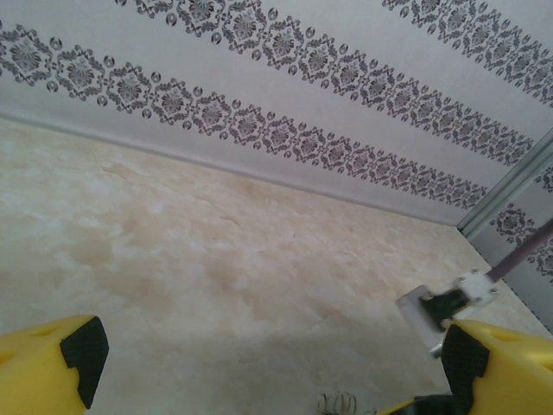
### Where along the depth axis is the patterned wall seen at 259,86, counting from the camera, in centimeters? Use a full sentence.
From the viewpoint of this photo, the patterned wall seen at 259,86 is 51 cm away.

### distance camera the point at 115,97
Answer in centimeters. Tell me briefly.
The point at 115,97 is at a depth of 47 cm.

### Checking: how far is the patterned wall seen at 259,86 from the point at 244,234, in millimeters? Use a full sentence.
The estimated distance from the point at 244,234 to the patterned wall seen at 259,86 is 226 mm.

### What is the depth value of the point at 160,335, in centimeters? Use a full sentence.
Along the camera's viewing axis, the point at 160,335 is 29 cm out.

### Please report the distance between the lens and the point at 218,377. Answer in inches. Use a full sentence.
The distance between the lens and the point at 218,377 is 11 in.

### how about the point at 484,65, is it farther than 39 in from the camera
no

